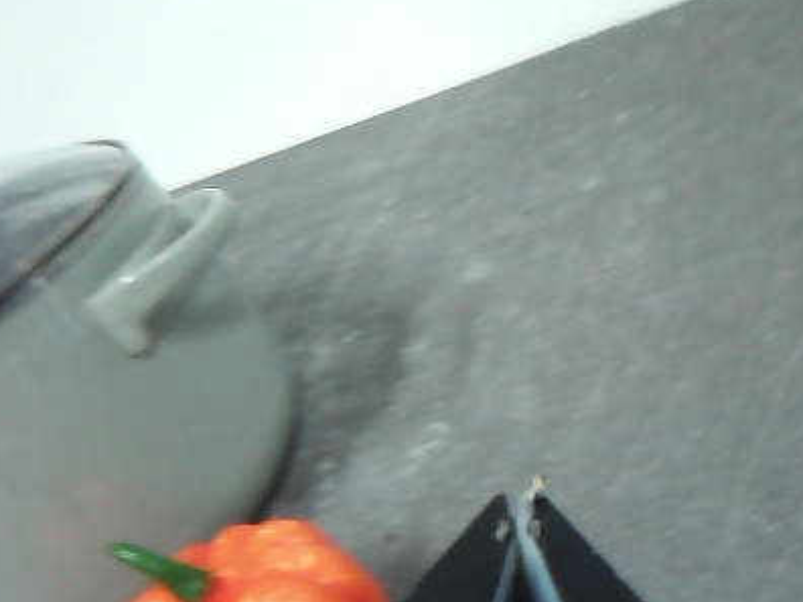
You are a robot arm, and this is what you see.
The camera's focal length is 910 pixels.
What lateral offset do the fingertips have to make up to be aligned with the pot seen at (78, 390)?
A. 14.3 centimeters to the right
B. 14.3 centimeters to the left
B.
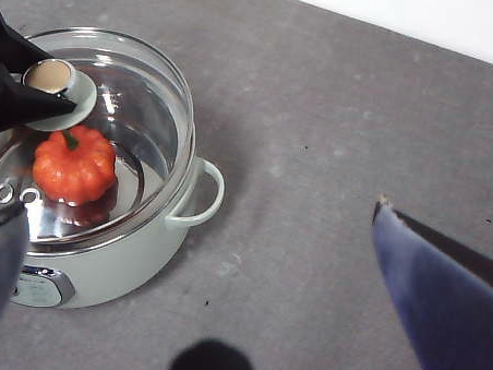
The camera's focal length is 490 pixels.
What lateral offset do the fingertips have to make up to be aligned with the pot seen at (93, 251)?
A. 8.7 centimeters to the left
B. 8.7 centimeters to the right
A.
